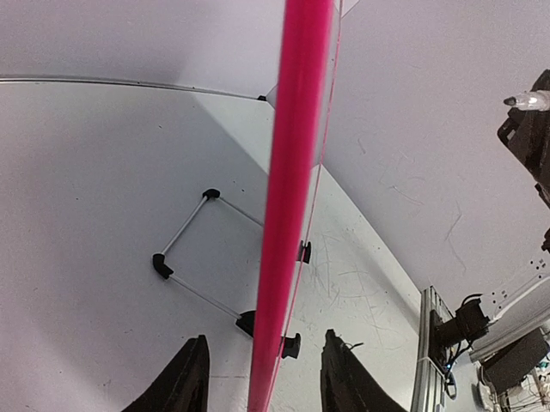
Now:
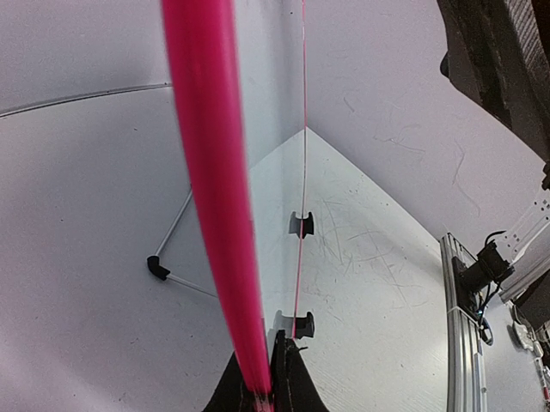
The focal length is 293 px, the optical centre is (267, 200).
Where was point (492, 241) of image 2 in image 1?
[471, 301]
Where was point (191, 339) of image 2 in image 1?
[181, 340]
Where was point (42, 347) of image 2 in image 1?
[36, 319]
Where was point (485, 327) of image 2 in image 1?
[451, 382]
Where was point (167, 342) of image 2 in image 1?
[158, 338]
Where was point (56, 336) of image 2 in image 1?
[52, 311]
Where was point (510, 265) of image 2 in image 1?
[486, 325]
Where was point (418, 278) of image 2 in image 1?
[395, 323]
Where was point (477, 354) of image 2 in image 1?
[439, 405]
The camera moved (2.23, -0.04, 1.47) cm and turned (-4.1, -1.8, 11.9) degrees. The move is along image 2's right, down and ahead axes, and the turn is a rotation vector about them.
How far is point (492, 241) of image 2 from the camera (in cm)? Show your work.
In image 1: (471, 301)
Lens distortion: too large to triangulate
Depth by eye ~ 50.0 cm
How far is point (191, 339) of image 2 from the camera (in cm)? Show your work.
In image 1: (181, 340)
Lens distortion: too large to triangulate
Depth by eye ~ 22.5 cm
